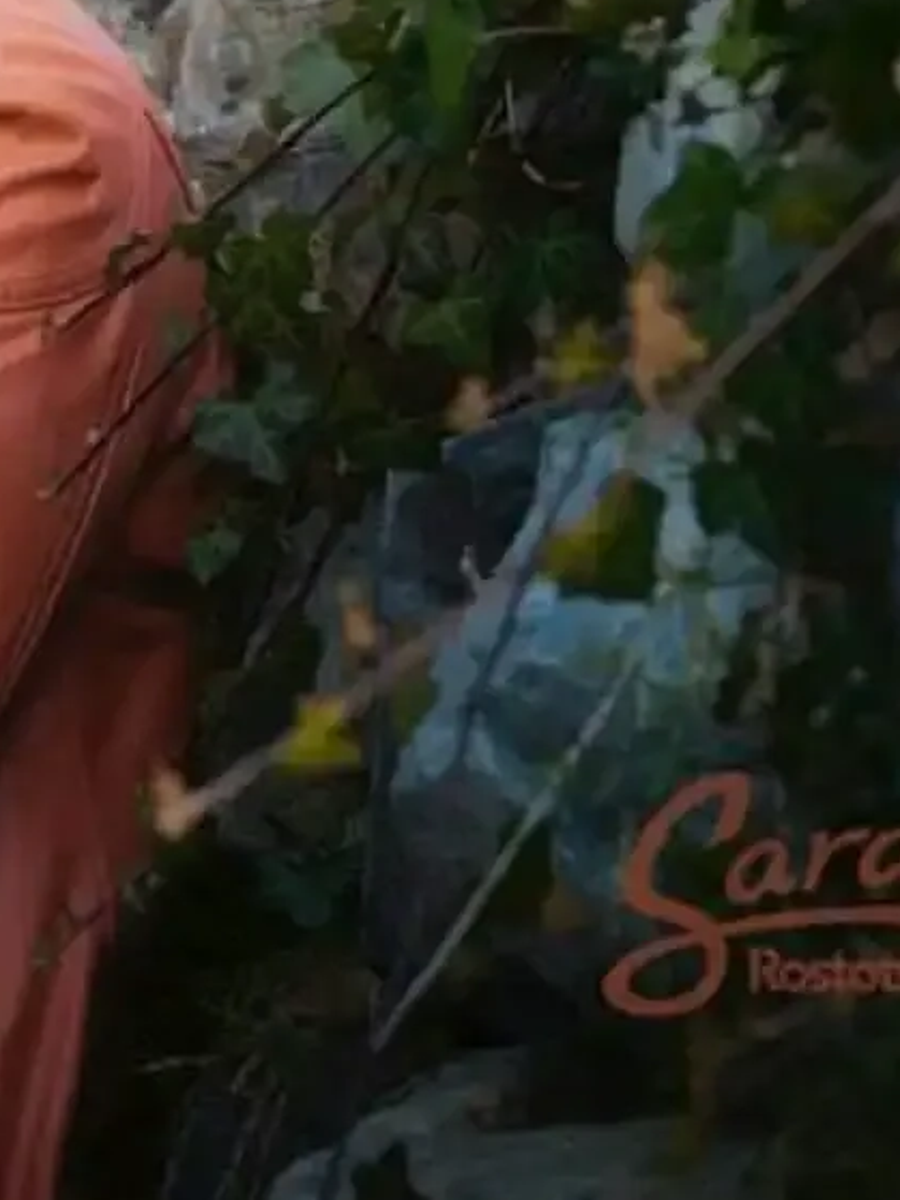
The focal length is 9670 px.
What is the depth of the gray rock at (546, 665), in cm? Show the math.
Endpoints: (663, 441), (398, 984)
Real size ≈ 18.1 cm
Apparent size = √((663 − 398)² + (984 − 441)²) = 604 px
Distance from the camera = focal length × real size / apparent size = 9670 × 18.1 / 604 = 289.8 cm
